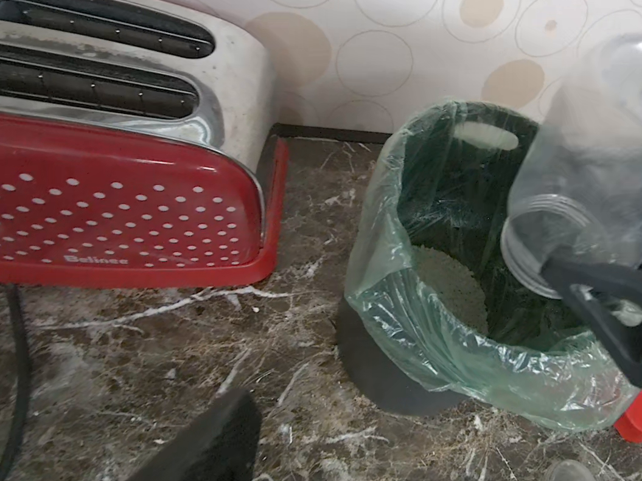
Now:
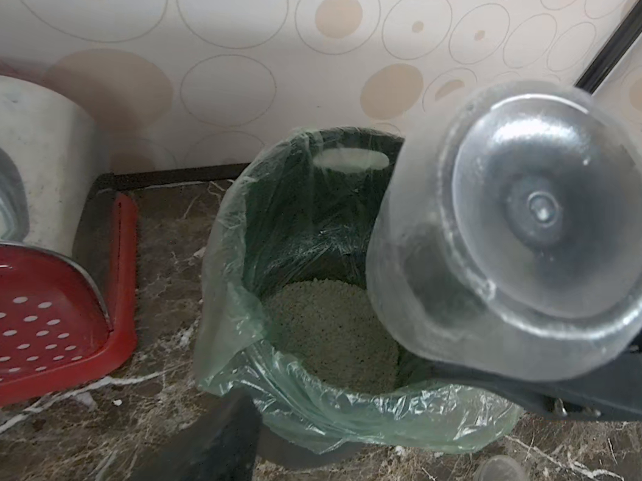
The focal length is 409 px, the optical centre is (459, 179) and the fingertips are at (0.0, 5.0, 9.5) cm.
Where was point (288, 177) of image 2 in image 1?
[432, 140]
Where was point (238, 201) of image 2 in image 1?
[399, 148]
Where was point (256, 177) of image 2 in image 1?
[413, 132]
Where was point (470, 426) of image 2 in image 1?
[577, 403]
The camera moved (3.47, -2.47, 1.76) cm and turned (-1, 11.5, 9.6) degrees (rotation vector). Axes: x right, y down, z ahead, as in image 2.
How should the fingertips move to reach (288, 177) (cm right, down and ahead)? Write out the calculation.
Same point in image 1: (432, 140)
Lens distortion: small
With the camera's turn undone = (432, 140) rotated by (1, -11.5, -9.6) degrees = (340, 144)
Disparity in x = 340 − 288 = 52 px
Pixels from centre = 340 − 459 = -119 px
Depth = (focal length × move right − pixels from centre × move ahead) / disparity = (409 × 3.47 − (-119) × 1.76) / 52 = (1419.23 − (-209.44)) / 52 = 1628.67 / 52 = 31.3 cm
Right of the camera = (x − centre x) × depth / focal length = (288 − 459) × 31.3 / 409 = -13.1 cm
Down from the camera = (y − centre y) × depth / focal length = (177 − 179) × 31.3 / 409 = -0.2 cm
From the fingertips = (right, down, depth) − fingertips = (-13.1, -0.2, 31.3) − (0.0, 5.0, 9.5) = (-13.1, -5.2, 21.8) cm
Between the fingers? no
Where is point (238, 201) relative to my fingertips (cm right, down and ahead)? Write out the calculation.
Same point in image 1: (399, 148)
Lens distortion: small
With the camera's turn undone = (399, 148) rotated by (1, -11.5, -9.6) degrees = (306, 157)
Disparity in x = 306 − 238 = 68 px
Pixels from centre = 306 − 459 = -153 px
Depth = (focal length × move right − pixels from centre × move ahead) / disparity = (409 × 3.47 − (-153) × 1.76) / 68 = (1419.23 − (-269.28)) / 68 = 1688.51 / 68 = 24.8 cm
Right of the camera = (x − centre x) × depth / focal length = (238 − 459) × 24.8 / 409 = -13.4 cm
Down from the camera = (y − centre y) × depth / focal length = (201 − 179) × 24.8 / 409 = 1.3 cm
From the fingertips = (right, down, depth) − fingertips = (-13.4, 1.3, 24.8) − (0.0, 5.0, 9.5) = (-13.4, -3.7, 15.3) cm
Between the fingers? no
